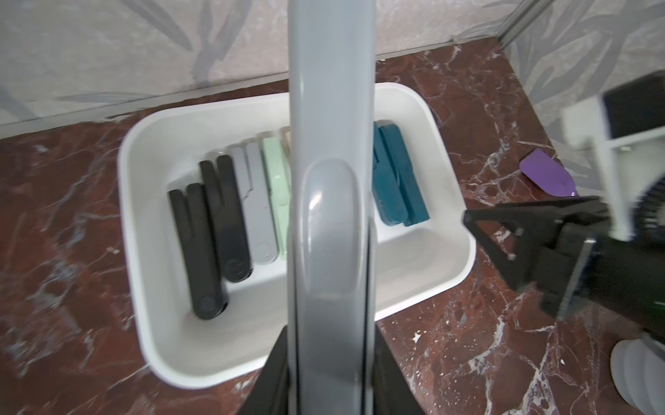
Depth comparison of the long grey pruning pliers at (330, 144) and the white storage box at (124, 179): the farther is the white storage box.
The estimated depth of the spot at pixel (311, 37) from the camera is 61mm.
Along the camera's viewing axis, the spot at pixel (80, 63) is 260mm out.
The distance from the camera to the spot at pixel (181, 168) is 290mm.
